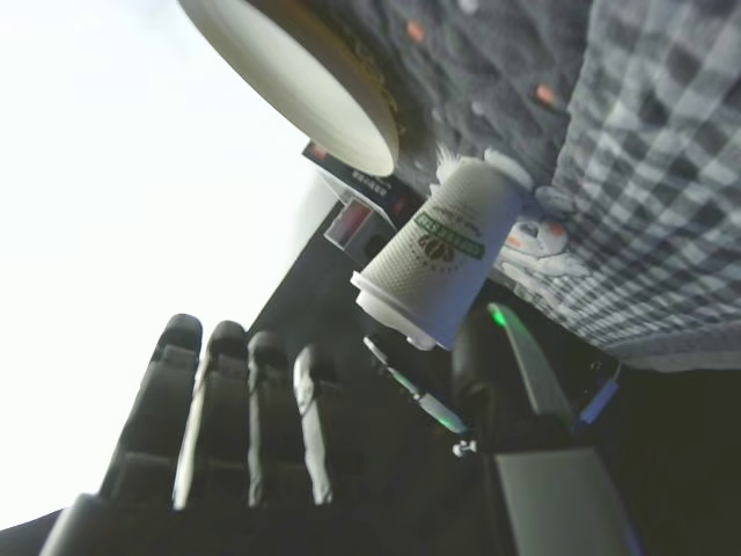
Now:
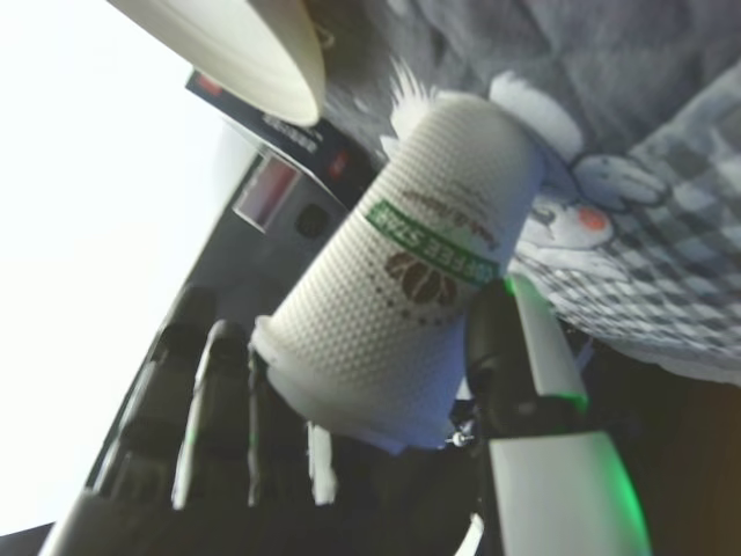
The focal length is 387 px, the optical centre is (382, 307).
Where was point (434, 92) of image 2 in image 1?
[458, 157]
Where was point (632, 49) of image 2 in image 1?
[530, 138]
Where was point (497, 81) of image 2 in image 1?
[486, 151]
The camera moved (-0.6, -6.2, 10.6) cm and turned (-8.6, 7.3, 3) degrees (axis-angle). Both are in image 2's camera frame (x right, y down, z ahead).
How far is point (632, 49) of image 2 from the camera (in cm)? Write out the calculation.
In image 1: (530, 138)
Lens distortion: too large to triangulate
Estimated depth ≈ 7.6 cm
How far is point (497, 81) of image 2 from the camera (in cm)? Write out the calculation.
In image 1: (486, 151)
Lens distortion: small
Corrected for the turn = (486, 151) rotated by (8.6, -7.3, -3) degrees = (430, 79)
Parallax in x = 430 - 497 = -67 px
Pixels from centre = 430 - 382 = 48 px
Depth = (focal length * move right - pixels from centre * move ahead) / parallax = (387 * (-0.6) - 48 * 10.6) / (-67) = (-232.2 - 508.8) / (-67) = -741 / (-67) = 11.1 cm
